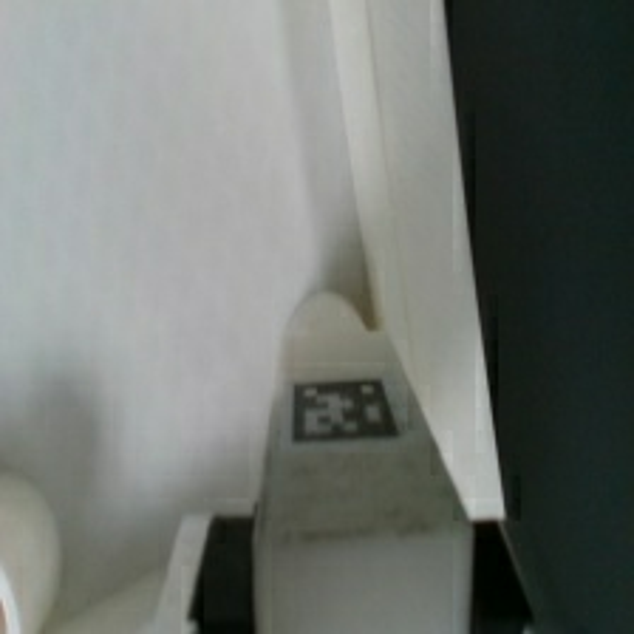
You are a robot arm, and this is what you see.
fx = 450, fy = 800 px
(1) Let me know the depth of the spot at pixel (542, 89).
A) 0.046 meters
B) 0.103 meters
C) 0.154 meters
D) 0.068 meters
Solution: C)
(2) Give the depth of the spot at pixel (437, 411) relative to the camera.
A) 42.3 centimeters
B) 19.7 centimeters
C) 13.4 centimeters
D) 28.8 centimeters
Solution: C)
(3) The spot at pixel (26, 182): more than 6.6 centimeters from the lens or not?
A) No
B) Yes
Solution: B)
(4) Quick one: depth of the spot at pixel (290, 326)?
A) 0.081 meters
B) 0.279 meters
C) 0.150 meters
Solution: C)
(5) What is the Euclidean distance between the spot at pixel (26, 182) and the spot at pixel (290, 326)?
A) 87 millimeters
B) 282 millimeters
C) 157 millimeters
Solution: A)
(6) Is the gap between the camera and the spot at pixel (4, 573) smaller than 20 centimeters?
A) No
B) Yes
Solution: B)
